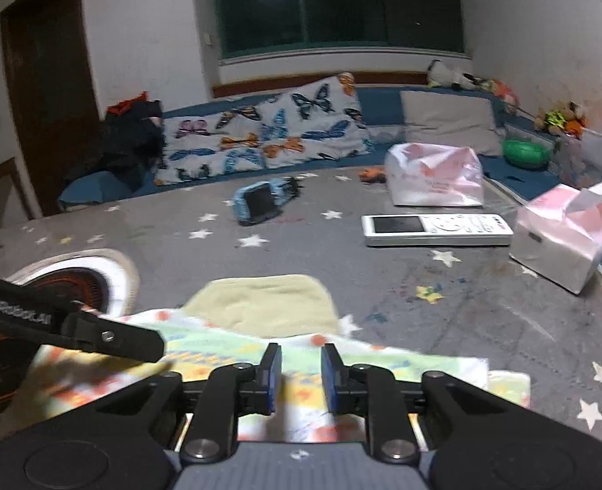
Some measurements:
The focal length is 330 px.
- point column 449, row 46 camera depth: 238.4 cm.
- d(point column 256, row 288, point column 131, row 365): 11.4 cm.
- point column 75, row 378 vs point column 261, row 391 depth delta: 8.7 cm.
